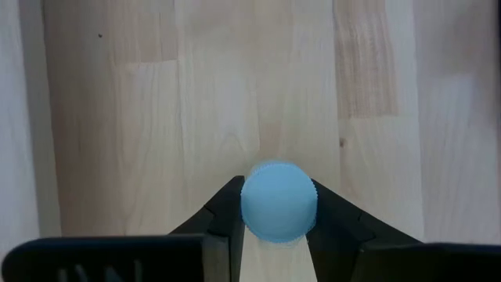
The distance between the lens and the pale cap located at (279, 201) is 8.2 cm.
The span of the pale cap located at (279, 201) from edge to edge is 2.5 cm.
